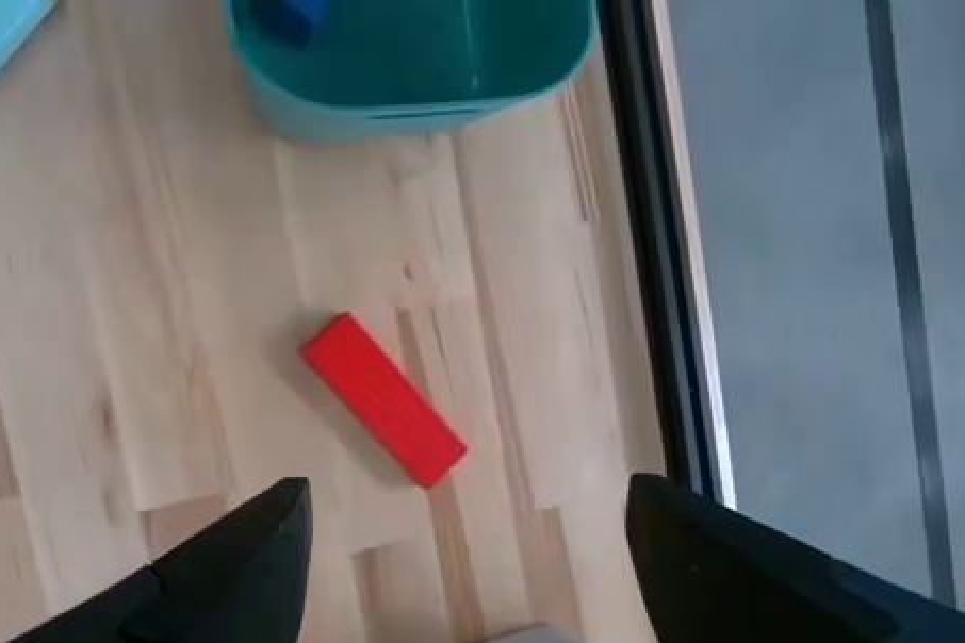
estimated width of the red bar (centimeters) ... 3.0
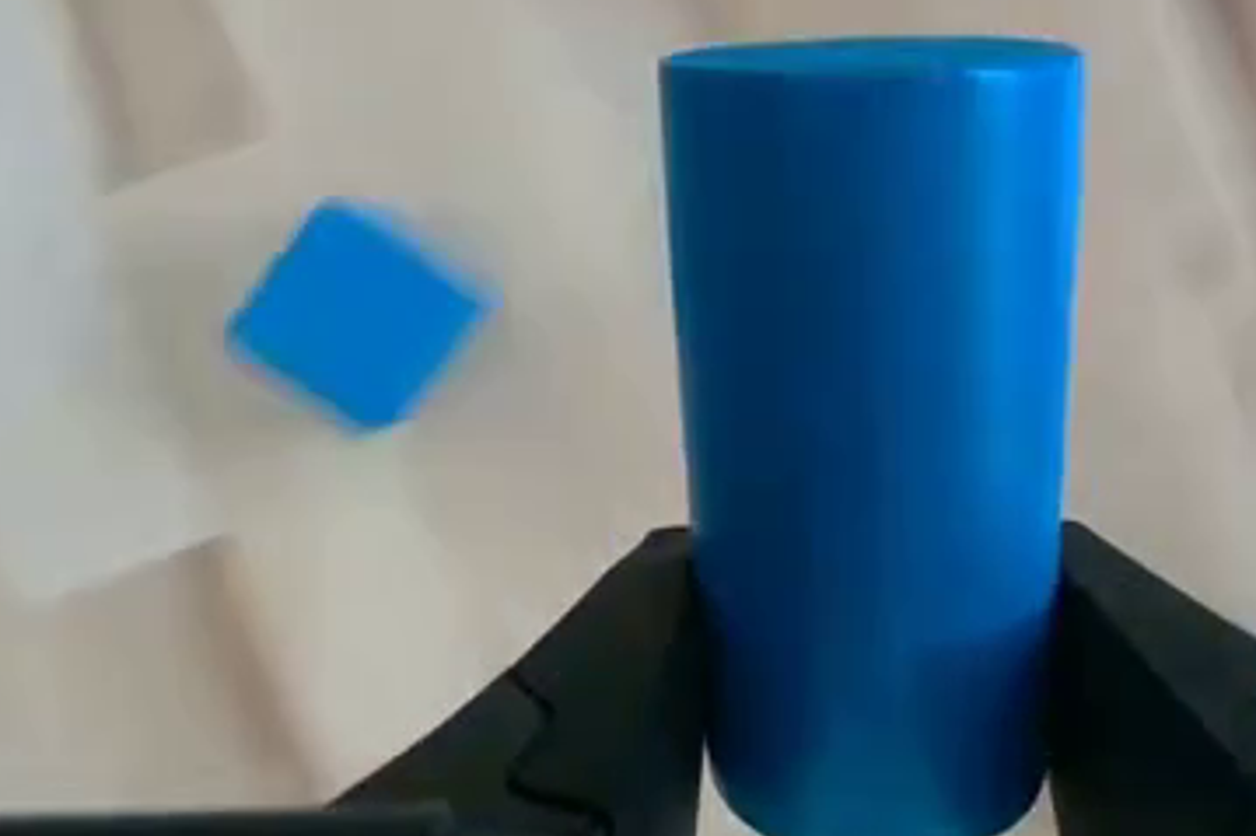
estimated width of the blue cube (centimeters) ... 3.7
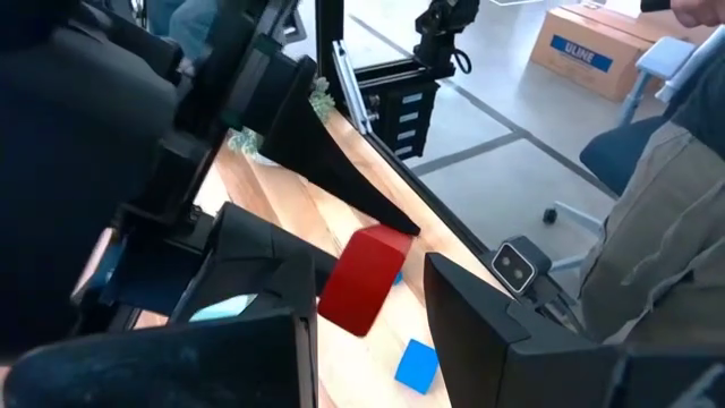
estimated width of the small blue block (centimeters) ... 3.2
